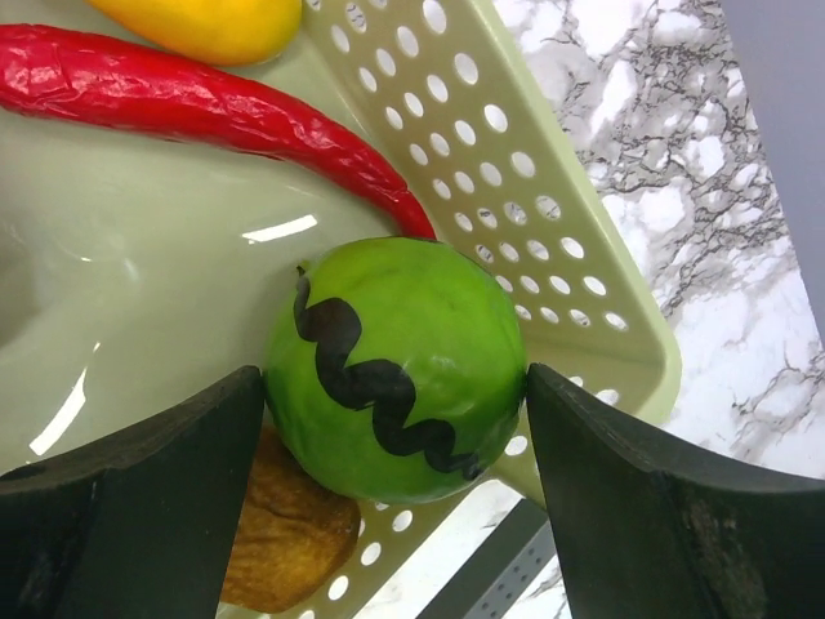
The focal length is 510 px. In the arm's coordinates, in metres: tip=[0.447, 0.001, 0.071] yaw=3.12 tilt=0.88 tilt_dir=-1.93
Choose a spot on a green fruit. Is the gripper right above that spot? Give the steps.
Green fruit: pixel (396, 366)
Spot straight below the gripper: (395, 379)
Gap right in the picture ≈ -0.009 m
Gap up in the picture ≈ 0.008 m
Picture right, in the arm's axes = (cos(yaw), sin(yaw)) = (cos(3.12), sin(3.12)) = (-1.000, 0.022)
Picture up, in the arm's axes = (-sin(yaw), cos(yaw)) = (-0.022, -1.000)
Move = gap right × picture right + gap up × picture up = -0.009 × (-1.000, 0.022) + 0.008 × (-0.022, -1.000) = (0.009, -0.008) m
Goal = tip + move = (0.447, 0.001) + (0.009, -0.008) = (0.456, -0.007) m
Distance to move = √(0.009² + (-0.008)²) = 0.012 m
Lined up (within 0.02 m)? 0.012 < 0.02, so yes
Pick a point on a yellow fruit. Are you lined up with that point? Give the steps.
Yellow fruit: pixel (224, 32)
Spot straight below the gripper: (395, 379)
Gap right in the picture ≈ -0.045 m
Gap up in the picture ≈ 0.098 m
Picture right, in the arm's axes = (cos(yaw), sin(yaw)) = (cos(3.12), sin(3.12)) = (-1.000, 0.022)
Picture up, in the arm's axes = (-sin(yaw), cos(yaw)) = (-0.022, -1.000)
Move = gap right × picture right + gap up × picture up = -0.045 × (-1.000, 0.022) + 0.098 × (-0.022, -1.000) = (0.043, -0.099) m
Goal = tip + move = (0.447, 0.001) + (0.043, -0.099) = (0.490, -0.098) m
Distance to move = √(0.043² + (-0.099)²) = 0.108 m
Lined up (within 0.02 m)? 0.108 ≥ 0.02, so no
